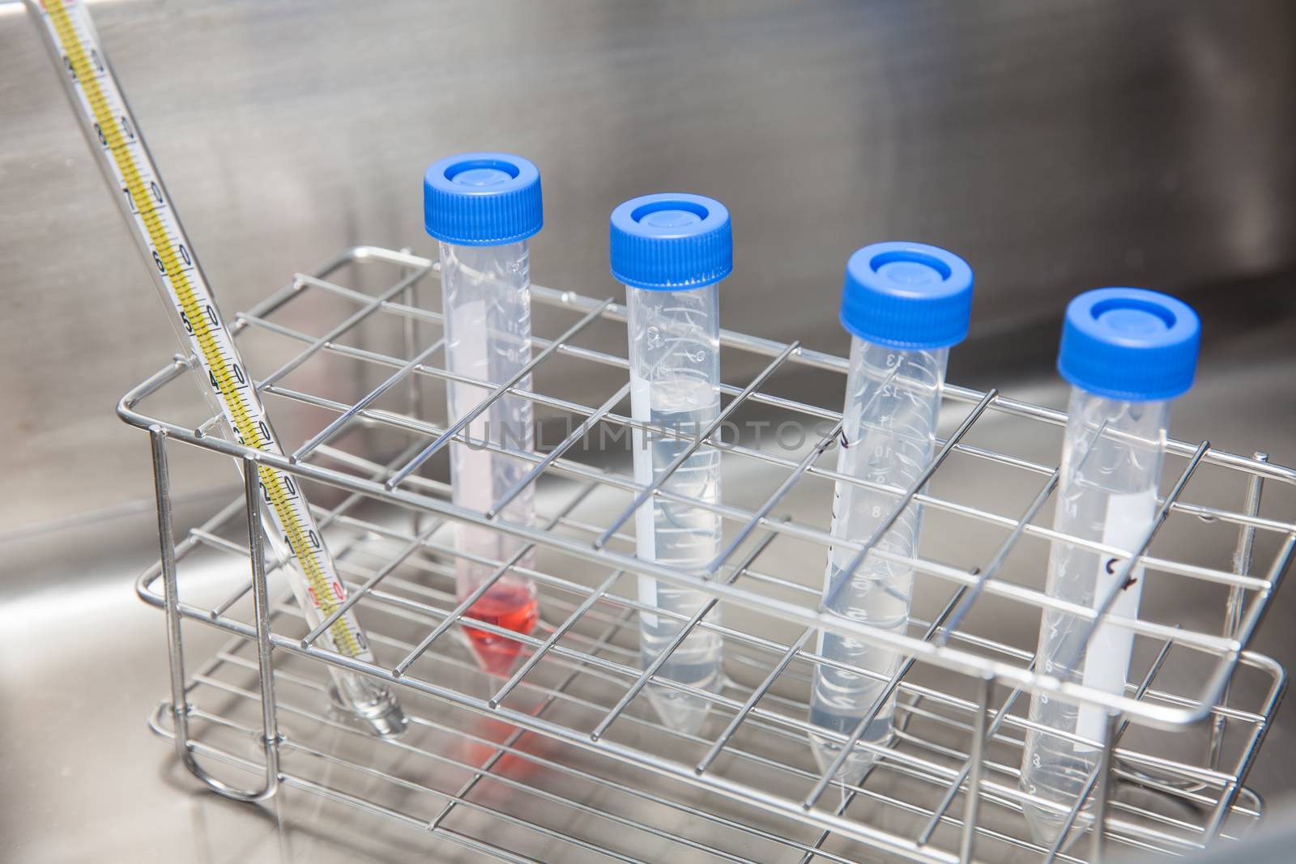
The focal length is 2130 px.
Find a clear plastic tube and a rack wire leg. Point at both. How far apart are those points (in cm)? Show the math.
Clear plastic tube: at (665, 521), depth ~ 40.5 cm
Rack wire leg: at (178, 639), depth ~ 42.0 cm
Difference in the image plane ~ 9.9 cm
Depth difference = 42.0 - 40.5 = 1.5 cm
Total distance = sqrt(difference in the image plane**2 + depth difference**2) = sqrt(9.9**2 + 1.5**2) = 10.0 cm
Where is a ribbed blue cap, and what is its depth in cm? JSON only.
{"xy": [1129, 345], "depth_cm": 34.4}
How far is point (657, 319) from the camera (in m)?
0.40
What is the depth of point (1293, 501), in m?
0.50
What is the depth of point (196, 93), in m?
0.45
